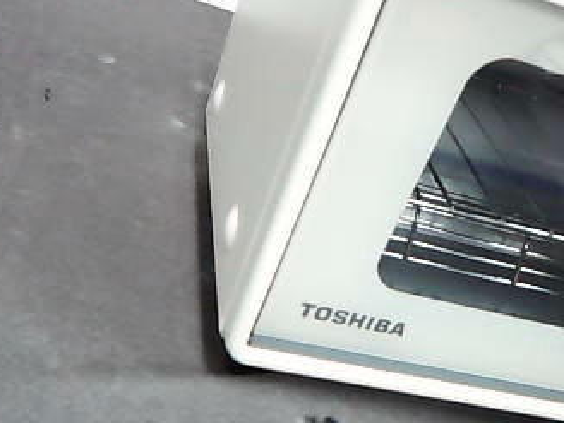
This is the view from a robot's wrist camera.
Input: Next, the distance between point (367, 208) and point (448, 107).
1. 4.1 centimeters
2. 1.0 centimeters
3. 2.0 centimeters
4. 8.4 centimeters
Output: 1
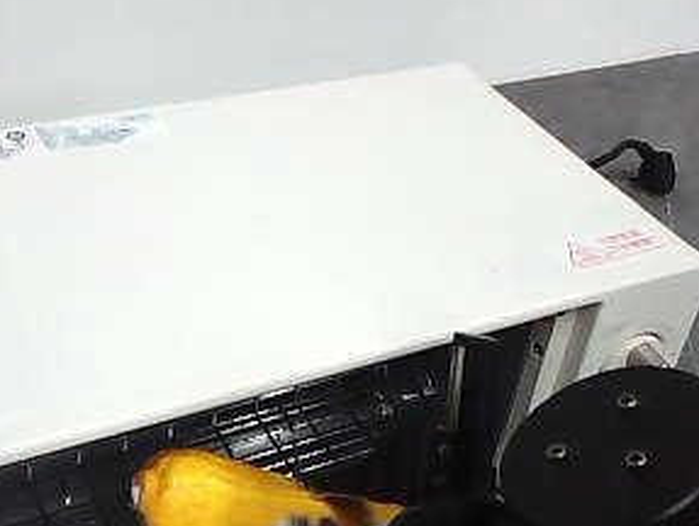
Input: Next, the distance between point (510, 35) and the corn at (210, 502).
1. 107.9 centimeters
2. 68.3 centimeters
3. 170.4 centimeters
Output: 2
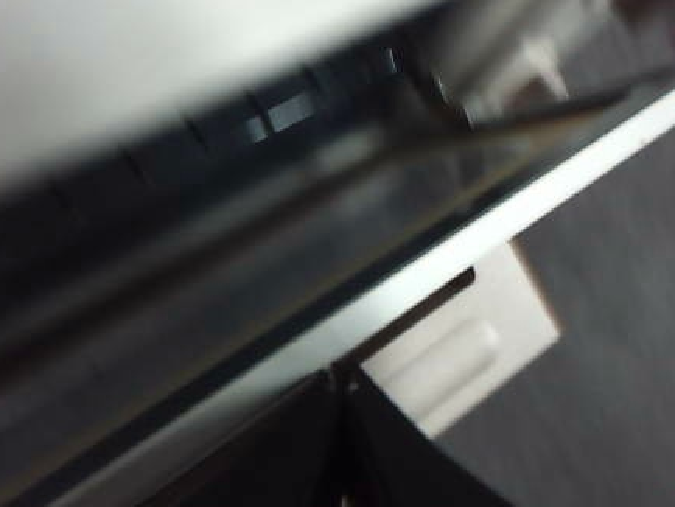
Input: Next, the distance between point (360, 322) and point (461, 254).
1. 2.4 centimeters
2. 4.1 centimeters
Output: 1
